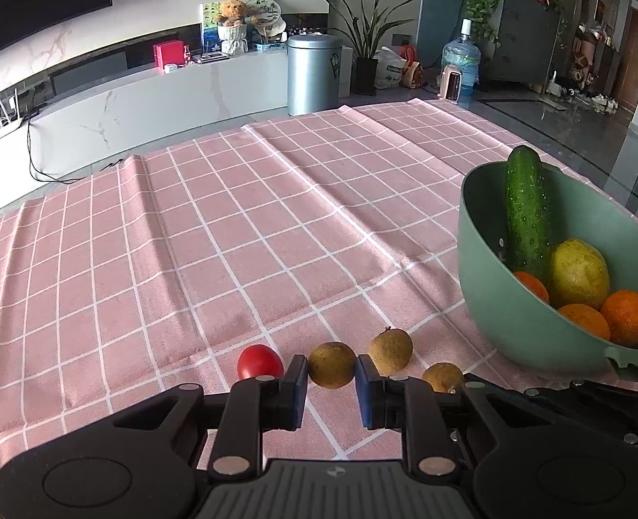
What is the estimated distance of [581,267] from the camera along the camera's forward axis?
203 mm

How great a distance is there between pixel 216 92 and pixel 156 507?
1.699 m

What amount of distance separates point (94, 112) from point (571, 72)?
5126 millimetres

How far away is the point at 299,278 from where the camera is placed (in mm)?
264

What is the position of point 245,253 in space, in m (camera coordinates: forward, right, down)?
(0.285, -0.060, -0.005)

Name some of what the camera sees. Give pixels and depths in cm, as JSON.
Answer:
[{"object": "pink checked tablecloth", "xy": [239, 258], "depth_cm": 28.0}, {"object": "cherry tomato", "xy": [260, 363], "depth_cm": 18.6}, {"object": "small tan longan", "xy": [332, 364], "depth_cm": 14.1}]

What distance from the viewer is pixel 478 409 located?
7.5cm

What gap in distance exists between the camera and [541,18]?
82.60 inches

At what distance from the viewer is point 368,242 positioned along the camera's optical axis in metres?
0.294

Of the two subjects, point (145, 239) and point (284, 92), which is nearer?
point (145, 239)

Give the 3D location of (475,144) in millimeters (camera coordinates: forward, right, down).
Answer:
(480, 238, -180)

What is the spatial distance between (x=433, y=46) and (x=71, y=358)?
9.256 feet

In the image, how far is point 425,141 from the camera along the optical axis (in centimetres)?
46.9

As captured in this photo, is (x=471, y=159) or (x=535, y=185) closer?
(x=535, y=185)

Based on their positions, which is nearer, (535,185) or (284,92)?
(535,185)

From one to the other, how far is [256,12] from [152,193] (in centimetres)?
162.5

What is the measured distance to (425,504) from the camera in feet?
0.154

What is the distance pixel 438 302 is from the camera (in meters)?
0.248
